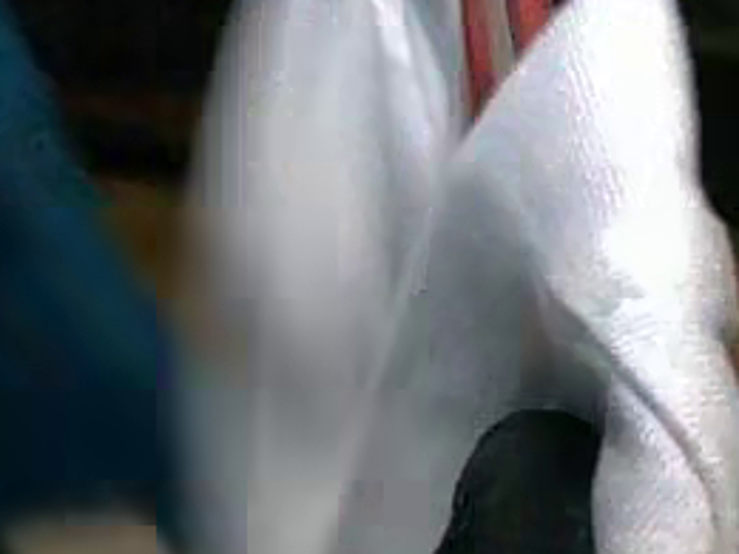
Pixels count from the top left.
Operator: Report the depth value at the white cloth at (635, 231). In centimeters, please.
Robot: 7.2 cm or so.
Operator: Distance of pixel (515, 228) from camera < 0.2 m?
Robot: yes
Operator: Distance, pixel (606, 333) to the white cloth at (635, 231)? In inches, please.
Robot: It's about 0.3 in.
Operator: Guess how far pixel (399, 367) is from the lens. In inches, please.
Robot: 4.2 in, roughly.
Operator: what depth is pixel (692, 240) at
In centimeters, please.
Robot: That's 7.1 cm.
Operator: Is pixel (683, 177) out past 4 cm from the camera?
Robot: yes
